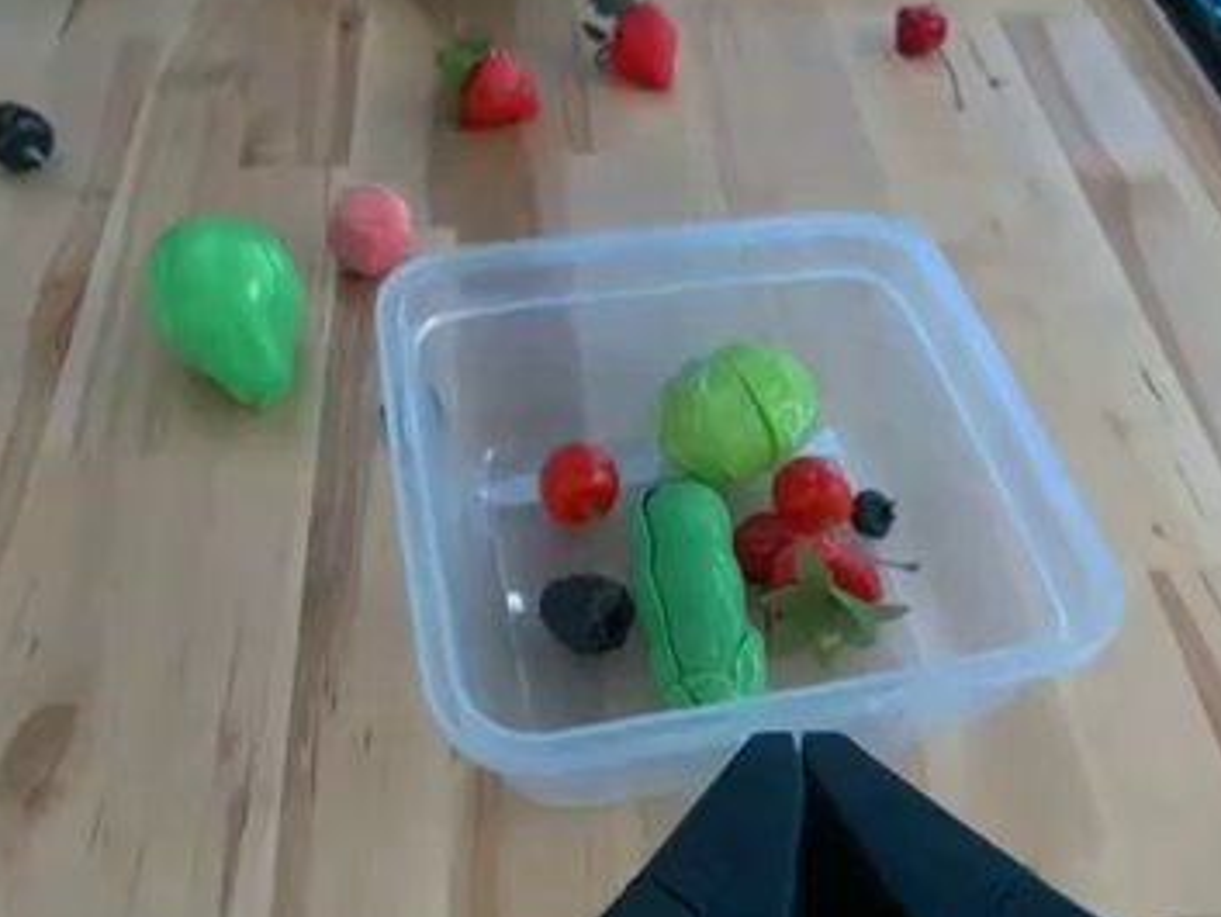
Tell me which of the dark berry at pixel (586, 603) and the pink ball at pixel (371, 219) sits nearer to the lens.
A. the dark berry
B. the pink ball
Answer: A
